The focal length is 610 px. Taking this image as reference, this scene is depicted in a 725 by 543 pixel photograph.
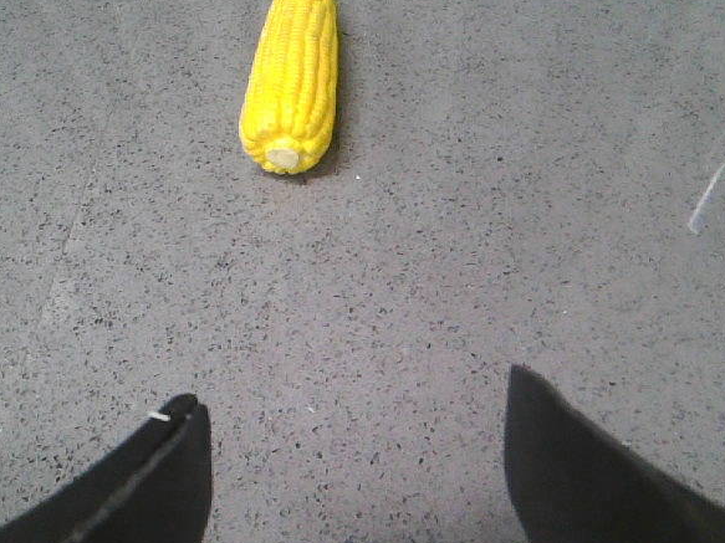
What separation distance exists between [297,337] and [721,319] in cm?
20.0

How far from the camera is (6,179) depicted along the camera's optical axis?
34.9 cm

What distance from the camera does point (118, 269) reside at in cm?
31.4

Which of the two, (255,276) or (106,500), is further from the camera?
(255,276)

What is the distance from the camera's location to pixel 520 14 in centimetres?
44.8

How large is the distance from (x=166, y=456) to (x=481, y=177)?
28.9 cm

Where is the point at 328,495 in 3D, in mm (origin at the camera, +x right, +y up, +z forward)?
(-14, -90, 247)

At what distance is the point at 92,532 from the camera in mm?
71

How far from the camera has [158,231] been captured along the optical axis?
1.076 ft

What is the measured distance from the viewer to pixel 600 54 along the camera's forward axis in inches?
16.49

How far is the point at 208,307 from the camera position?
299mm

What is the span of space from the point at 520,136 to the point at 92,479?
1.101 feet

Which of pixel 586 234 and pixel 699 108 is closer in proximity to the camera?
pixel 586 234

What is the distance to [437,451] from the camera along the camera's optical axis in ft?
0.845

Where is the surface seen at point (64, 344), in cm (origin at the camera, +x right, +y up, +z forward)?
(-14.1, -3.5, 28.8)

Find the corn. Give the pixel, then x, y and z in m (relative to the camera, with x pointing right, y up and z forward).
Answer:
(289,77), at (-0.040, 0.106, 0.333)

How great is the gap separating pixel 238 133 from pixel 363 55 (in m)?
0.110

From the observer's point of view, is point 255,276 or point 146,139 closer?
point 255,276
